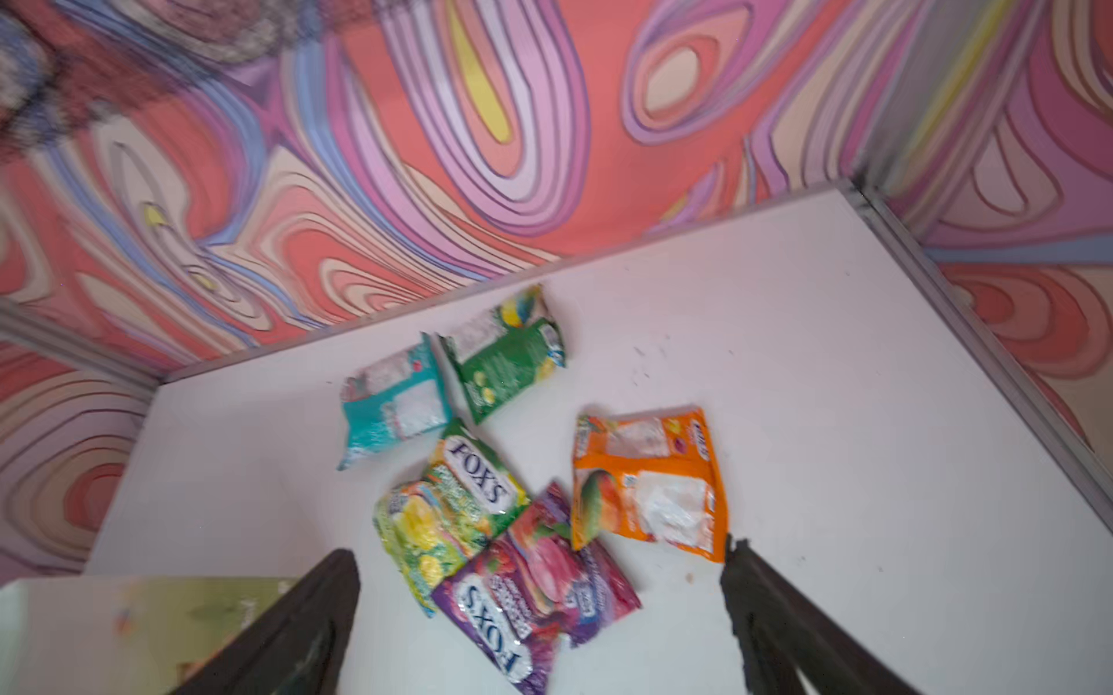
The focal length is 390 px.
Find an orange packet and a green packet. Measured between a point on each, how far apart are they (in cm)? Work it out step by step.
Orange packet: at (647, 481), depth: about 36.4 cm
Green packet: at (504, 351), depth: about 48.4 cm
Gap in the image plane: about 18.2 cm
Depth gap = 48.4 - 36.4 = 12.0 cm
Distance = sqrt(gap in the image plane^2 + depth gap^2) = sqrt(18.2^2 + 12.0^2) = 21.8 cm
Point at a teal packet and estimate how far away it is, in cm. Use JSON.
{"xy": [392, 397], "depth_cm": 49.7}
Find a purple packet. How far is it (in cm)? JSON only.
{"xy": [531, 592], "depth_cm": 34.8}
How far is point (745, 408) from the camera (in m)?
0.42
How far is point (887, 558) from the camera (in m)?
0.33
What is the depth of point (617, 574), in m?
0.36
